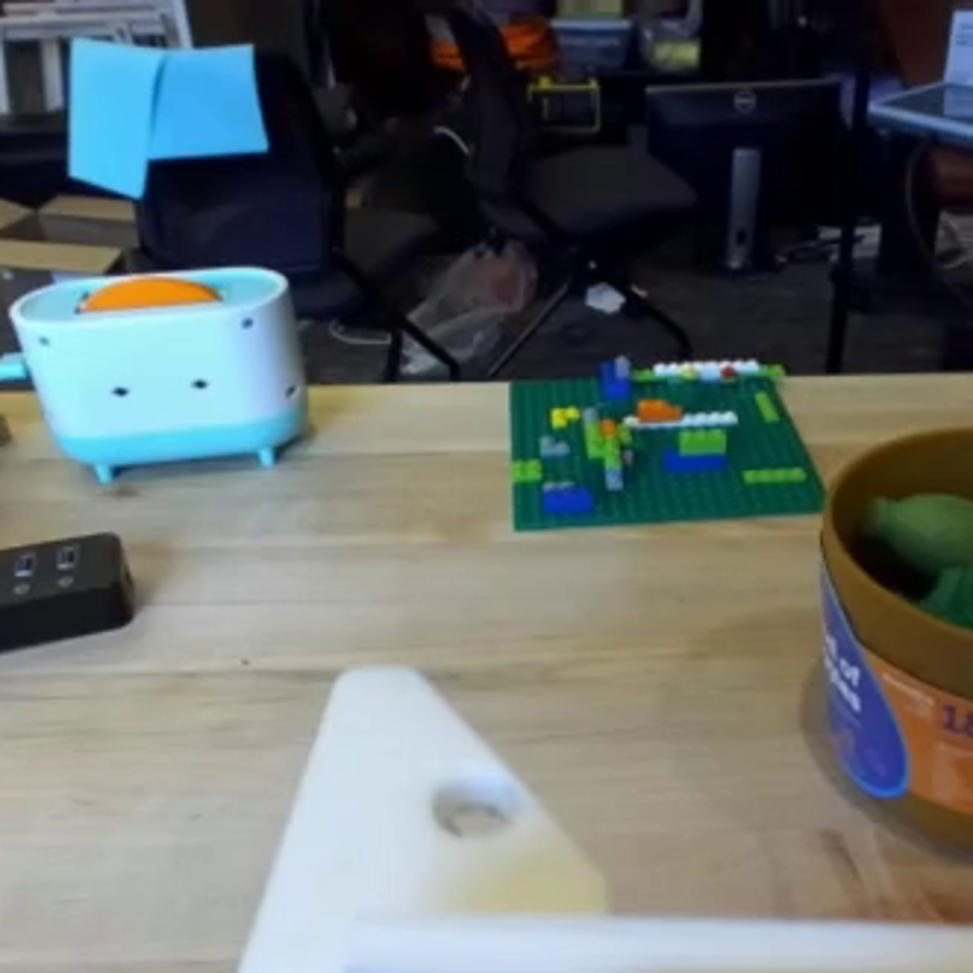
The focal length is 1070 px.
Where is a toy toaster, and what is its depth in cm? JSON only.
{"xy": [160, 354], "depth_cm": 56.1}
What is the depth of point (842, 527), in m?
0.39
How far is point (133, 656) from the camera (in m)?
0.47
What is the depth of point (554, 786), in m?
0.41
